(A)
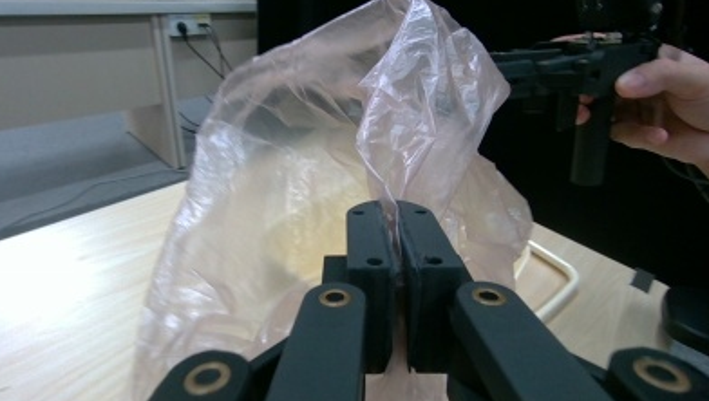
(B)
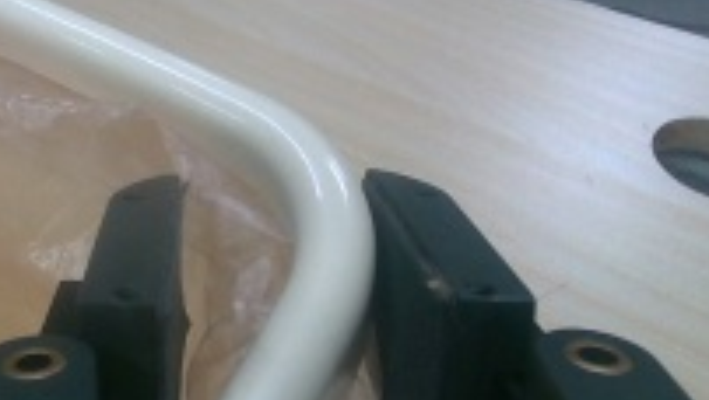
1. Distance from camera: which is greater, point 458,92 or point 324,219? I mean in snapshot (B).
point 458,92
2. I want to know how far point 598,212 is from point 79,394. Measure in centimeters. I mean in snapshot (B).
27.5
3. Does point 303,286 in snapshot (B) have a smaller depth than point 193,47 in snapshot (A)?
yes
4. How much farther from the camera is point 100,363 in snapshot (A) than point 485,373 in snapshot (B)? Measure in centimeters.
25.0
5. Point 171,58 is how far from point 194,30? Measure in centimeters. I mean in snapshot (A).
15.4
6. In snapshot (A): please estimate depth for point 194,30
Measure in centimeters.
161.8
